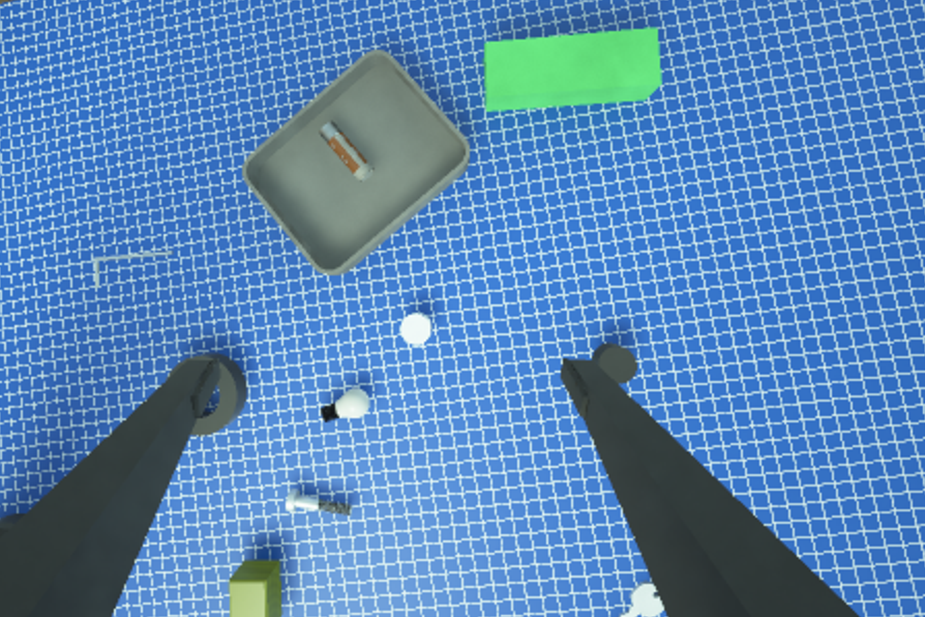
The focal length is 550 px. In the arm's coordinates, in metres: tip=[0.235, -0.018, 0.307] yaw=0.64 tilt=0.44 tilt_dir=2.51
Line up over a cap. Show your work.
Cap: pixel (416, 328)
Going straight down, the gripper lands at: (439, 312)
Error right in the picture ≈ -0.015 m
Error up in the picture ≈ -0.010 m
Picture right, in the arm's axes = (cos(yaw), sin(yaw)) = (cos(0.64), sin(0.64)) = (0.802, 0.597)
Picture up, in the arm's axes = (-sin(yaw), cos(yaw)) = (-0.597, 0.802)
Move = error right × picture right + error up × picture up = -0.015 × (0.802, 0.597) + (-0.010) × (-0.597, 0.802) = (-0.006, -0.017) m
Goal = tip + move = (0.235, -0.018) + (-0.006, -0.017) = (0.229, -0.035) m
Distance to move = √((-0.006)² + (-0.017)²) = 0.018 m
Lined up before the move (within 0.02 m)? 0.018 < 0.02, so yes
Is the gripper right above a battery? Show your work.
Battery: pixel (346, 152)
Going straight down, the gripper lands at: (439, 312)
Error right in the picture ≈ -0.067 m
Error up in the picture ≈ 0.119 m
Picture right, in the arm's axes = (cos(yaw), sin(yaw)) = (cos(0.64), sin(0.64)) = (0.802, 0.597)
Picture up, in the arm's axes = (-sin(yaw), cos(yaw)) = (-0.597, 0.802)
Move = error right × picture right + error up × picture up = -0.067 × (0.802, 0.597) + 0.119 × (-0.597, 0.802) = (-0.125, 0.055) m
Goal = tip + move = (0.235, -0.018) + (-0.125, 0.055) = (0.110, 0.037) m
Distance to move = √((-0.125)² + 0.055²) = 0.137 m
Lined up (within 0.02 m)? 0.137 ≥ 0.02, so no
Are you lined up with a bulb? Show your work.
Bulb: pixel (346, 406)
Going straight down, the gripper lands at: (439, 312)
Error right in the picture ≈ -0.065 m
Error up in the picture ≈ -0.066 m
Picture right, in the arm's axes = (cos(yaw), sin(yaw)) = (cos(0.64), sin(0.64)) = (0.802, 0.597)
Picture up, in the arm's axes = (-sin(yaw), cos(yaw)) = (-0.597, 0.802)
Move = error right × picture right + error up × picture up = -0.065 × (0.802, 0.597) + (-0.066) × (-0.597, 0.802) = (-0.013, -0.092) m
Goal = tip + move = (0.235, -0.018) + (-0.013, -0.092) = (0.222, -0.110) m
Distance to move = √((-0.013)² + (-0.092)²) = 0.093 m
Lined up (within 0.02 m)? 0.093 ≥ 0.02, so no
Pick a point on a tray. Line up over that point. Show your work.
Tray: pixel (330, 185)
Going straight down, the gripper lands at: (439, 312)
Error right in the picture ≈ -0.084 m
Error up in the picture ≈ 0.097 m
Picture right, in the arm's axes = (cos(yaw), sin(yaw)) = (cos(0.64), sin(0.64)) = (0.802, 0.597)
Picture up, in the arm's axes = (-sin(yaw), cos(yaw)) = (-0.597, 0.802)
Move = error right × picture right + error up × picture up = -0.084 × (0.802, 0.597) + 0.097 × (-0.597, 0.802) = (-0.125, 0.028) m
Goal = tip + move = (0.235, -0.018) + (-0.125, 0.028) = (0.110, 0.010) m
Distance to move = √((-0.125)² + 0.028²) = 0.128 m
Lined up before the move (within 0.02 m)? 0.128 ≥ 0.02, so no
